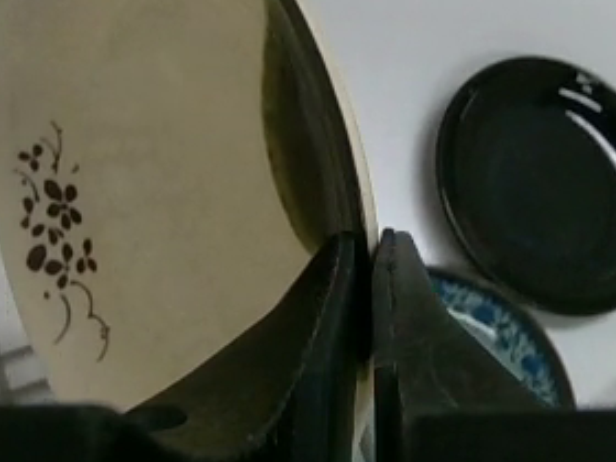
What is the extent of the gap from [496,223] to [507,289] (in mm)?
35

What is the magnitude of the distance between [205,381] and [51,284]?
16.6 cm

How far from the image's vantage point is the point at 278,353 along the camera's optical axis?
0.09 m

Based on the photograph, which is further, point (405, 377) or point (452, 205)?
point (452, 205)

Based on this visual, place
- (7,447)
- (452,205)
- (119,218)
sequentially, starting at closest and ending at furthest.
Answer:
1. (7,447)
2. (119,218)
3. (452,205)

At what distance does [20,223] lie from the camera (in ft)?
0.80

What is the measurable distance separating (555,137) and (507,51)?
60mm

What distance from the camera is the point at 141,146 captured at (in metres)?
0.21

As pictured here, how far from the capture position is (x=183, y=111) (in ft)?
0.65

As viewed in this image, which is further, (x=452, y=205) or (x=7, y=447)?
(x=452, y=205)

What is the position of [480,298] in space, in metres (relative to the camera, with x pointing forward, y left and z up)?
(0.432, -0.086, -0.033)

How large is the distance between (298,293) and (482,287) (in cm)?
32.9

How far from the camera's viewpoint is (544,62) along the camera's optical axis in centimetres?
47.4

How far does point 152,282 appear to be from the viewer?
22.4 cm

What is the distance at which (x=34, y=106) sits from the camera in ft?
0.76

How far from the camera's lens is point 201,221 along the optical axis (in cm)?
20.5

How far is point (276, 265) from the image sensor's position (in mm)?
187

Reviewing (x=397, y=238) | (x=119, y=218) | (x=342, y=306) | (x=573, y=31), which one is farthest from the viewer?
(x=573, y=31)

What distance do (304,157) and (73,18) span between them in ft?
0.26

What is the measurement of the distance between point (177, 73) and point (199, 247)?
0.04m

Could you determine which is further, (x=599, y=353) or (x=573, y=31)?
(x=573, y=31)

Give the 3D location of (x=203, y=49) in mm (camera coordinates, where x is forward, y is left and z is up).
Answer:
(185, 22, 39)

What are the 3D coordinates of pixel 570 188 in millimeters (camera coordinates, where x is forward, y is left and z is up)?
(467, -144, 23)
